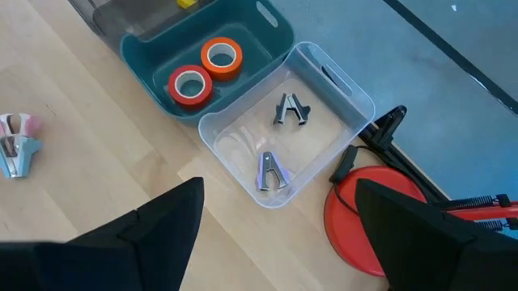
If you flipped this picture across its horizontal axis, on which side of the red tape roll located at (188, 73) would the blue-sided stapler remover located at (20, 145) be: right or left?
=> Left.
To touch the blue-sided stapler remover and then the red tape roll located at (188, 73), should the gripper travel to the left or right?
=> Right.
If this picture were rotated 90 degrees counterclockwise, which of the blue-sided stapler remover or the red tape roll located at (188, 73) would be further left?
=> The red tape roll.
